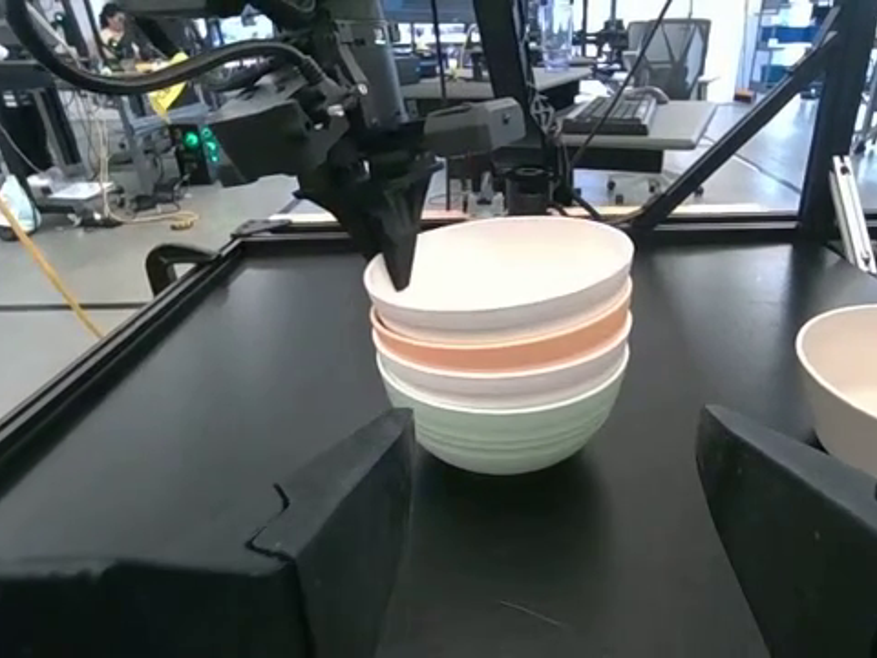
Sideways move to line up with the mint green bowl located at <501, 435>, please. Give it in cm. left 1.3 cm
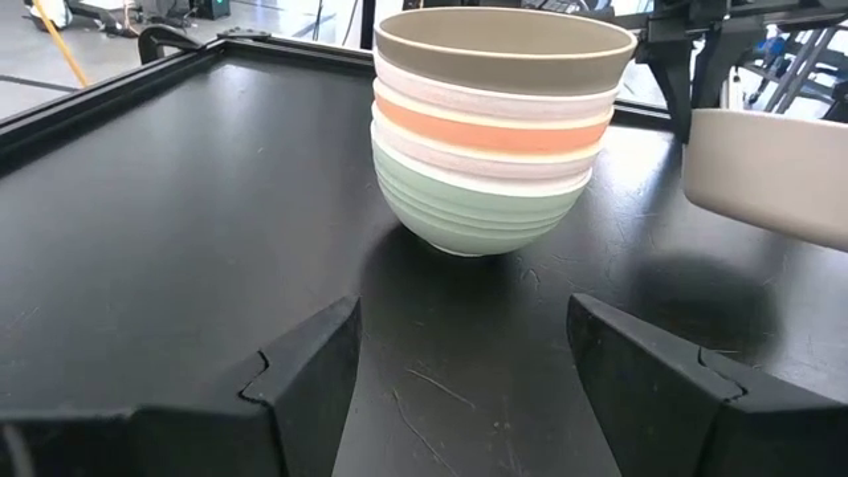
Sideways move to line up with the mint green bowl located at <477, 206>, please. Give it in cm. right 1.7 cm
